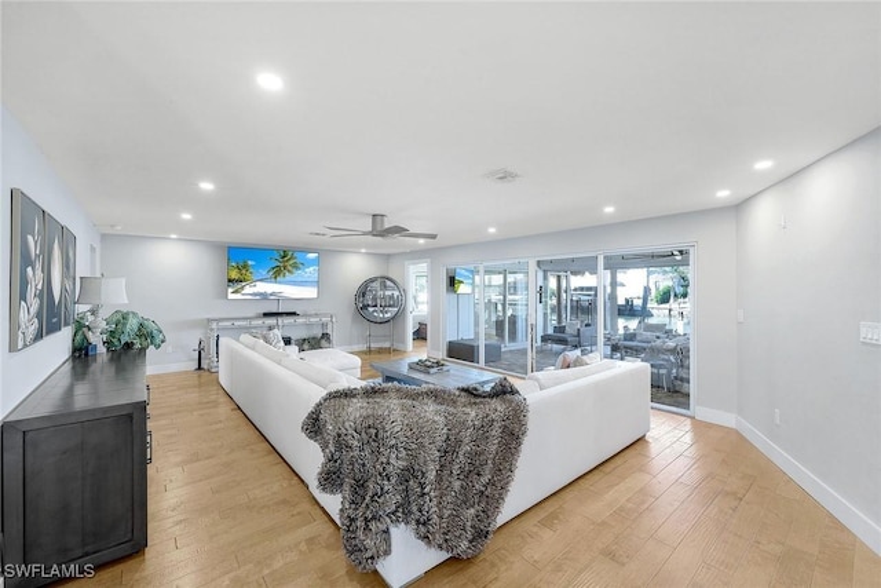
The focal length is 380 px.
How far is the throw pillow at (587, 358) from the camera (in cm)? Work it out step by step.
Endpoints: (569, 364), (601, 356)
Actual span ~ 28.5 cm
Span in pixels = sqrt((601 - 569)**2 + (364 - 356)**2) = 33 px
Depth = focal length * actual span / span in pixels = 380 * 28.5 / 33 = 328.2 cm
